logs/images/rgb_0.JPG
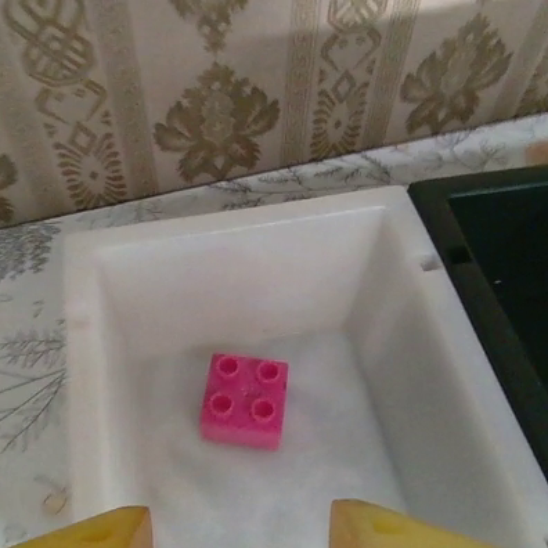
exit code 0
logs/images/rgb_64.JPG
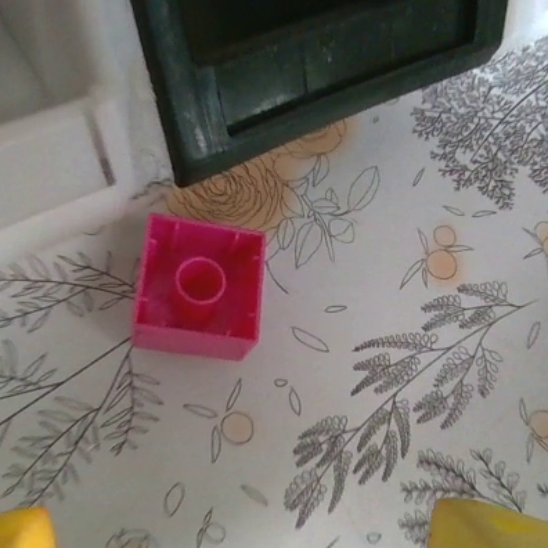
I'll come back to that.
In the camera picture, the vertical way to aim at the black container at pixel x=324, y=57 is up.
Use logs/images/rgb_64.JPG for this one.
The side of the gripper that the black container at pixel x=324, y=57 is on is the right.
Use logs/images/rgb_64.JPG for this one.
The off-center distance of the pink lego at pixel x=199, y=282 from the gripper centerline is 11 millimeters left.
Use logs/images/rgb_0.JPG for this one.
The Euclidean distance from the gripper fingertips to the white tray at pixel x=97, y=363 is 81 millimeters.
